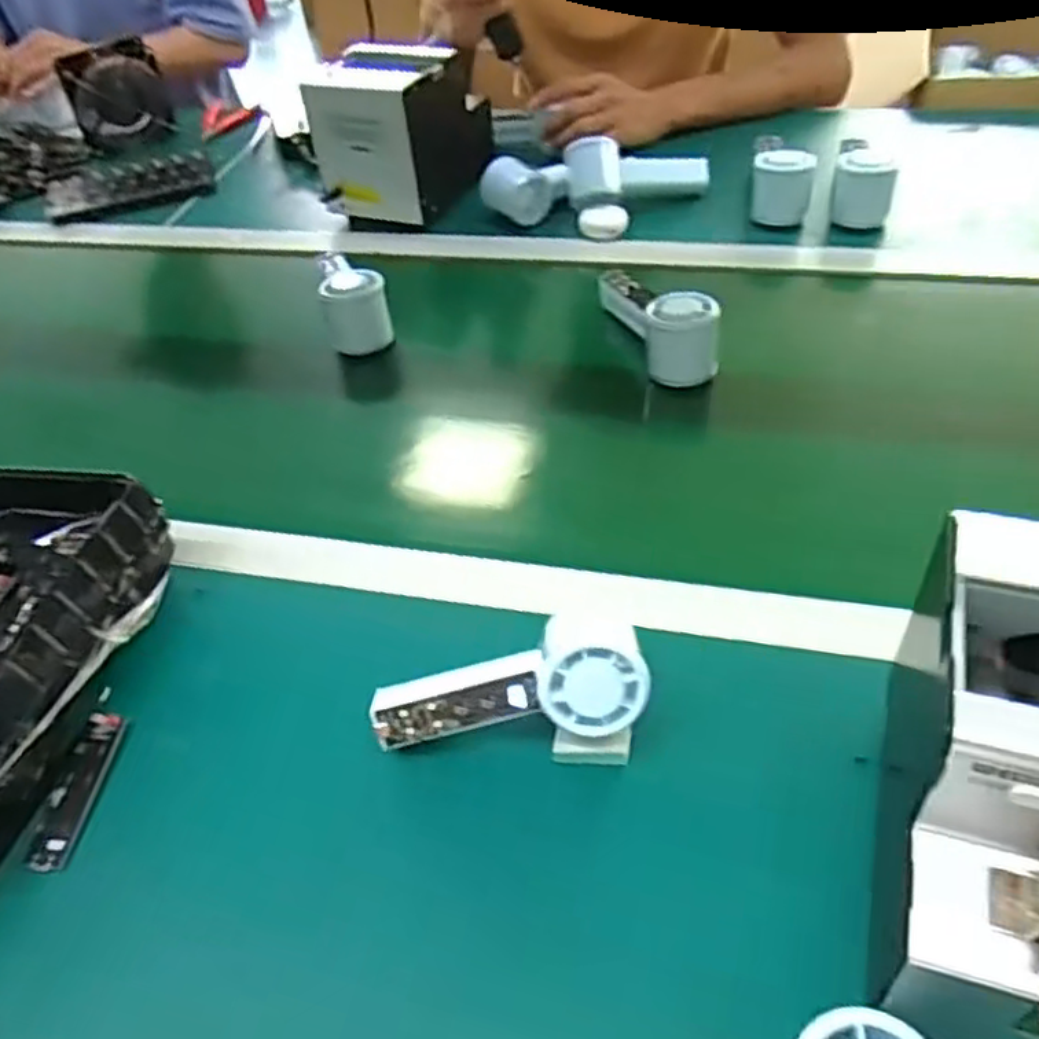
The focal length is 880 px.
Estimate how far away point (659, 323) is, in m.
0.724
